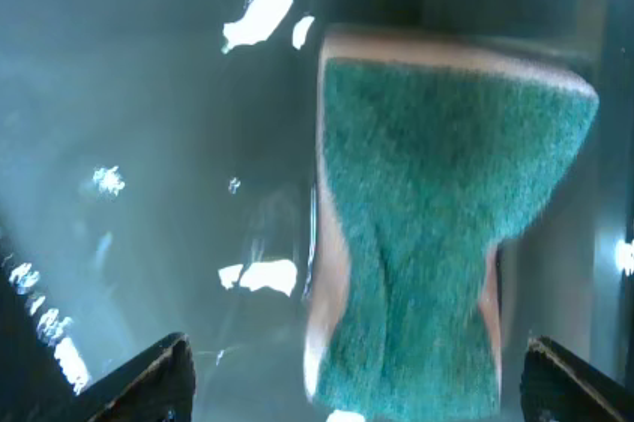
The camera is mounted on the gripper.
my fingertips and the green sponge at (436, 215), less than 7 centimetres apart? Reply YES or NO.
YES
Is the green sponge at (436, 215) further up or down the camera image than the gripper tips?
up
